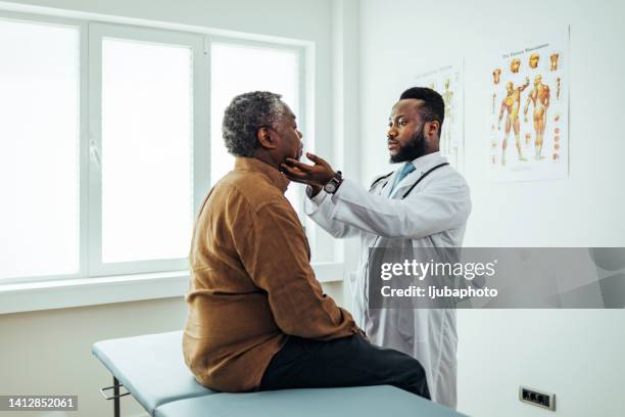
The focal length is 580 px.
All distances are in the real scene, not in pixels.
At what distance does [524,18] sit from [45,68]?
2.30 m

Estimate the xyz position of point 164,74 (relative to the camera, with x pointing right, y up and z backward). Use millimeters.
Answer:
(-822, 748, -3234)

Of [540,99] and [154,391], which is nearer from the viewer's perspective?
[154,391]

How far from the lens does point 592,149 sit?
218cm

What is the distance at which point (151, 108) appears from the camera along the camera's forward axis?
3197 millimetres

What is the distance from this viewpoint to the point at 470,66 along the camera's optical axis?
8.98 feet

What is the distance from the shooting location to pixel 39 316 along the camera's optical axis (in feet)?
9.00

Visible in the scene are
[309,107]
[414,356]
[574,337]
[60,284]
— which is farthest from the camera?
[309,107]

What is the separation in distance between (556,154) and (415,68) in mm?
1025

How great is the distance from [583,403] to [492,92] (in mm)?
1346

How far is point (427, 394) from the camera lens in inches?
65.8

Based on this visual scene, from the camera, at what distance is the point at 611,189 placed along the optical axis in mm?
2117

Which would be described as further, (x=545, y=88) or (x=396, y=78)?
(x=396, y=78)

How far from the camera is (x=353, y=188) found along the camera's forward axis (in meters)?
1.83

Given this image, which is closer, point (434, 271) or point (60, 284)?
point (434, 271)

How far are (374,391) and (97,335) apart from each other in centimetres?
187

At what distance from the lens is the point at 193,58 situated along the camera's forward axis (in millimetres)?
3275

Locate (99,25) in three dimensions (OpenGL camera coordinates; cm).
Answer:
(-110, 95, -300)

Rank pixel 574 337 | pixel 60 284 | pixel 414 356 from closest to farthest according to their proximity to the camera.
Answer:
1. pixel 414 356
2. pixel 574 337
3. pixel 60 284

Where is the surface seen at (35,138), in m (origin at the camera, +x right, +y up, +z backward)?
(-1.39, 0.35, -2.92)

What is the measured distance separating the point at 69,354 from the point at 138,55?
5.22ft

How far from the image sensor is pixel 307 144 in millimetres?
3639

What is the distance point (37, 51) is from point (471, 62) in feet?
7.02
